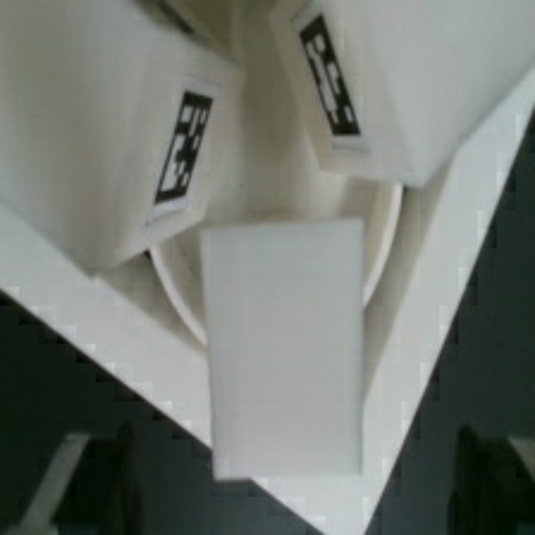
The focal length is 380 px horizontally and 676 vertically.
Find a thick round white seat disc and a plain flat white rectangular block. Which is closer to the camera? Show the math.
Thick round white seat disc: at (173, 283), depth ≈ 14.4 cm
Plain flat white rectangular block: at (292, 347), depth ≈ 8.3 cm
Depths: 8.3 < 14.4
Closer to the camera: plain flat white rectangular block
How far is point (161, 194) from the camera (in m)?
0.103
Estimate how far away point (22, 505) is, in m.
0.199
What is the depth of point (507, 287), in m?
0.180
